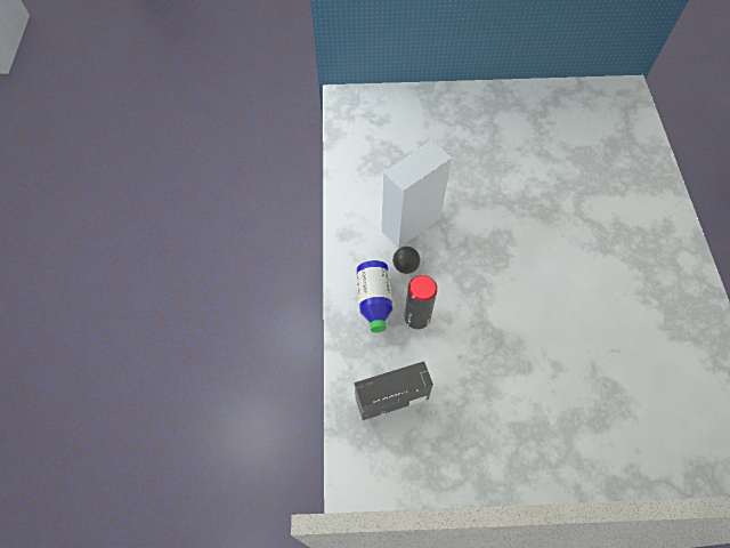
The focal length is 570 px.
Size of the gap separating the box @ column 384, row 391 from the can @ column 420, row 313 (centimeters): 9.7 centimetres
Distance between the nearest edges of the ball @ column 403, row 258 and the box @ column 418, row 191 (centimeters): 1.8 centimetres
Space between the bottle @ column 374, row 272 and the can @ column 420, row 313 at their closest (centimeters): 2.3 centimetres
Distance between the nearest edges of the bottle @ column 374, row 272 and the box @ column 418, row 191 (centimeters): 6.8 centimetres
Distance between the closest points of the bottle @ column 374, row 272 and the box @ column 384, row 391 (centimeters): 10.1 centimetres
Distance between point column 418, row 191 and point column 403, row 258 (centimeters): 14.2 centimetres
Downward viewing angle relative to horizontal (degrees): 61 deg
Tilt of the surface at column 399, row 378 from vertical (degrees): 90 deg
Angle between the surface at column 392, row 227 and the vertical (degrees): 0 deg
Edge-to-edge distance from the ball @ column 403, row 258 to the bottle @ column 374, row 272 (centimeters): 1.4 centimetres
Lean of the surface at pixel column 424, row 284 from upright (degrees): 89 deg
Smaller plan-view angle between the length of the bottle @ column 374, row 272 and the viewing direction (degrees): 4 deg
